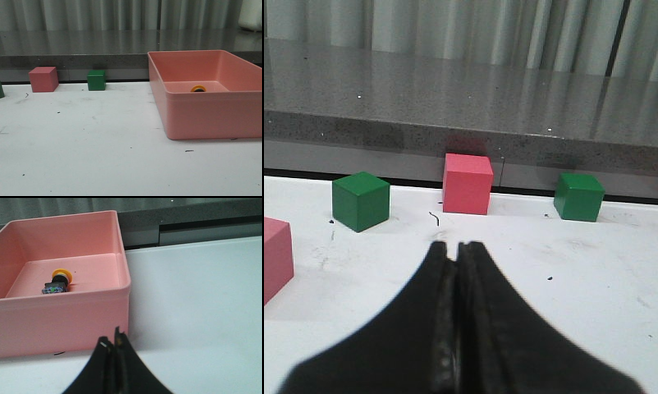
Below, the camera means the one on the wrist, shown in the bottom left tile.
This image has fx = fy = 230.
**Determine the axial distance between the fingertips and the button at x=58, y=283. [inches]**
11.6 inches.

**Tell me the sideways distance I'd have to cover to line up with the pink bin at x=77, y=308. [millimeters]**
41 millimeters left.

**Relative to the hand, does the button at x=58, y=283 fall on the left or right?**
Left.

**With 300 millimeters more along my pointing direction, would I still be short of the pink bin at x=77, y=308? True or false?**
False.

